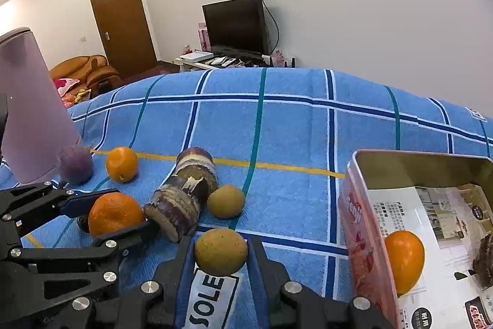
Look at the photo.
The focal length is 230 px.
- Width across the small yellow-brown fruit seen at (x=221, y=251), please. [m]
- 0.026 m
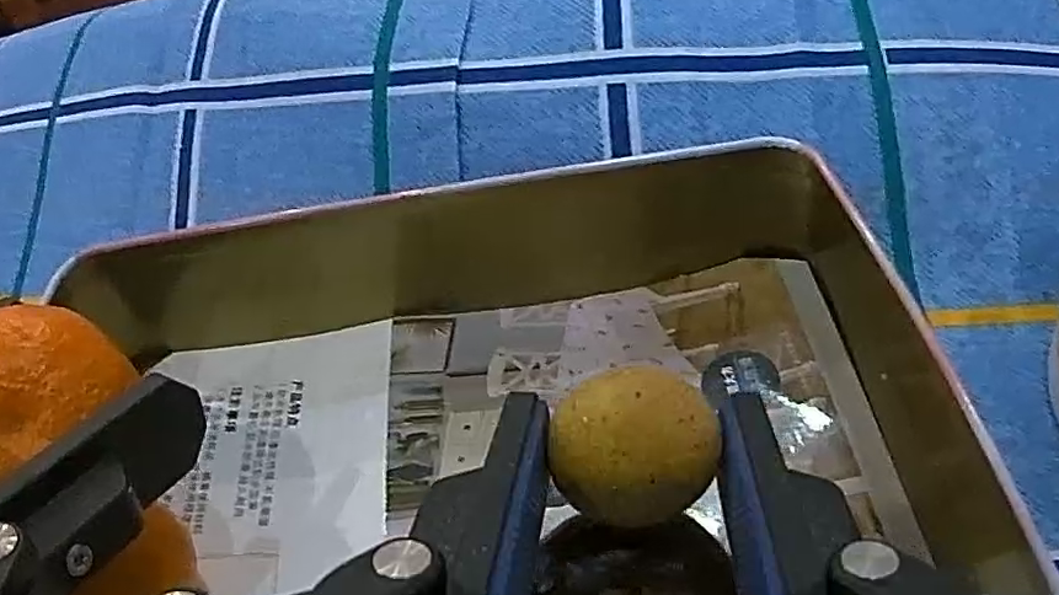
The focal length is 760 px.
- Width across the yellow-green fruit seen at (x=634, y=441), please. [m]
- 0.026 m
